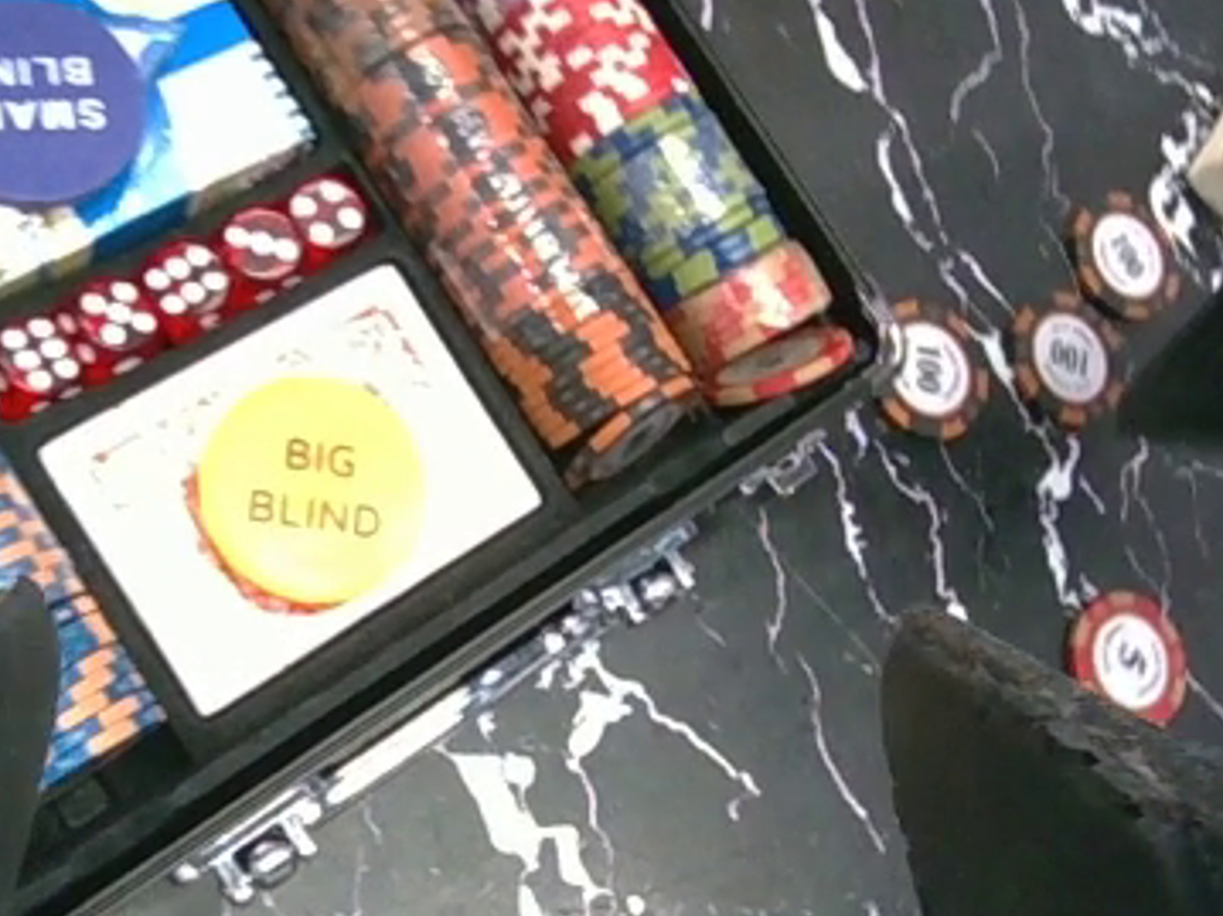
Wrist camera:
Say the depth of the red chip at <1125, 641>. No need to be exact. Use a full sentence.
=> Looking through the camera, the red chip at <1125, 641> is about 416 millimeters away.
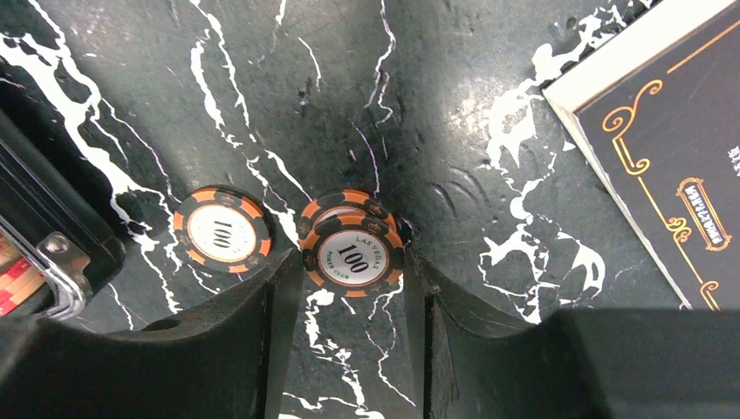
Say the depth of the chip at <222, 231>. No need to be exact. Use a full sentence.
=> Looking through the camera, the chip at <222, 231> is about 155 millimeters away.
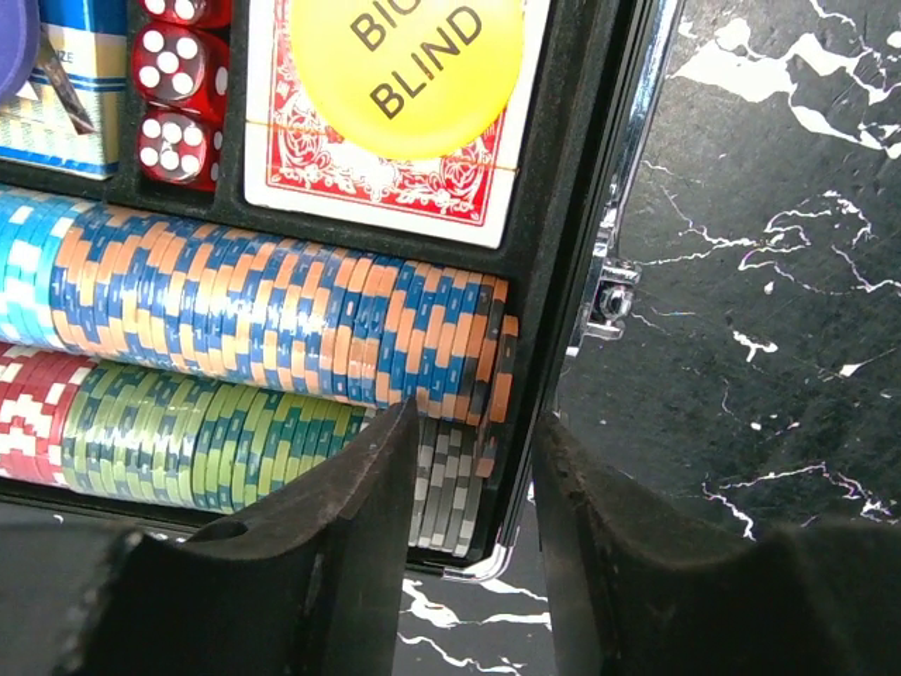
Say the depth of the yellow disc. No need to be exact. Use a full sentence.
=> Looking through the camera, the yellow disc is about 127 millimeters away.
